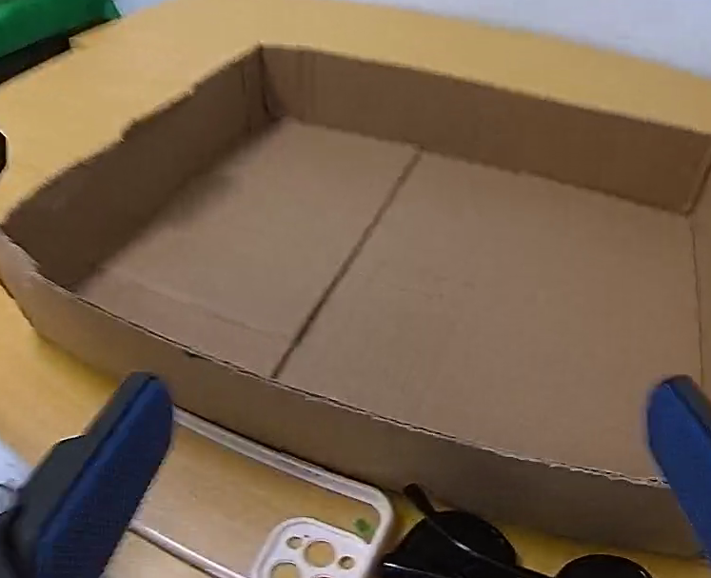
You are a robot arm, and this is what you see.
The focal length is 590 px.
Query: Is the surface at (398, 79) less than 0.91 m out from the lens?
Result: yep
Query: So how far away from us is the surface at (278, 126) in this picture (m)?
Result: 0.557 m
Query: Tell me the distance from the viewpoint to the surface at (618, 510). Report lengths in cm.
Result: 22.0 cm
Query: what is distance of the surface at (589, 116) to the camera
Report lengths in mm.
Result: 444 mm
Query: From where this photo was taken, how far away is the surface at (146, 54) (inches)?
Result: 29.4 in
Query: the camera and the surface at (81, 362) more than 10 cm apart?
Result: yep
